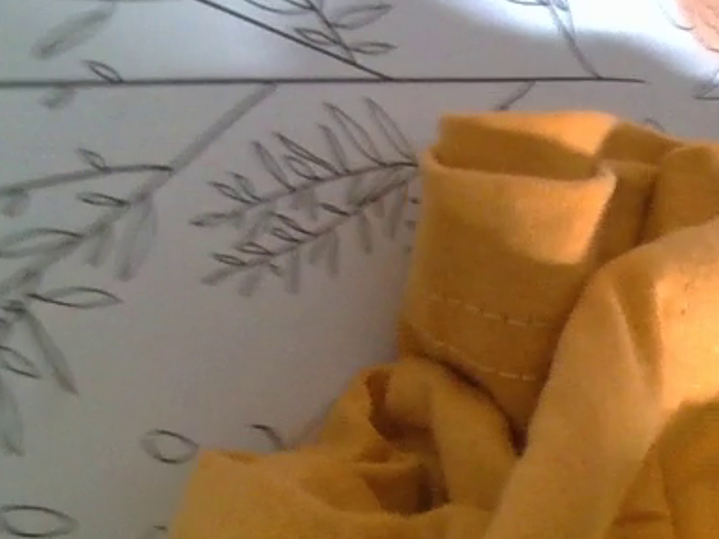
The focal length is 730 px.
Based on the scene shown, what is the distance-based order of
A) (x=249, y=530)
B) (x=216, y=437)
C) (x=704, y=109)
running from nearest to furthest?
1. (x=249, y=530)
2. (x=216, y=437)
3. (x=704, y=109)

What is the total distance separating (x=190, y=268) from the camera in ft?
0.285

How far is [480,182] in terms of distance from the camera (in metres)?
0.079

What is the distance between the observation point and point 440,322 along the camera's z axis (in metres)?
0.086

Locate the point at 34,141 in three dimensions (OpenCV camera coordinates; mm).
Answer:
(-33, -13, 79)

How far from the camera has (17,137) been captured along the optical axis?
7.8 cm

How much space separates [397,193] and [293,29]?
0.024 meters

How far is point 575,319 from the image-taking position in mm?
76

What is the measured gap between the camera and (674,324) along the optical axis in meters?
0.074

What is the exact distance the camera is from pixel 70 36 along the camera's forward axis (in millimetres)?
80

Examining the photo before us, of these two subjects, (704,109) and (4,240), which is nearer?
(4,240)

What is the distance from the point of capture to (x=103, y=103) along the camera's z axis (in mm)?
82

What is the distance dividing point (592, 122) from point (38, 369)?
0.077 metres

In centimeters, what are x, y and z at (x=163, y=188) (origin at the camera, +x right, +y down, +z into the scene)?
(-2.2, -0.9, 8.5)

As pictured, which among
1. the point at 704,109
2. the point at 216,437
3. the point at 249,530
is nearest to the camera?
the point at 249,530

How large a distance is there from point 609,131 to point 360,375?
0.165 feet

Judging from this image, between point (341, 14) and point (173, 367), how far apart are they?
48mm

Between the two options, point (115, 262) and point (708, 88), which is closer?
point (115, 262)

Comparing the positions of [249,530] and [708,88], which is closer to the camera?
[249,530]

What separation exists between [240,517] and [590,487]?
0.033 m

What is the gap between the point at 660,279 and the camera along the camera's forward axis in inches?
2.95

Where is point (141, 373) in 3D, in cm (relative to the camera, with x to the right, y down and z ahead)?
(-2.4, 1.2, 8.5)
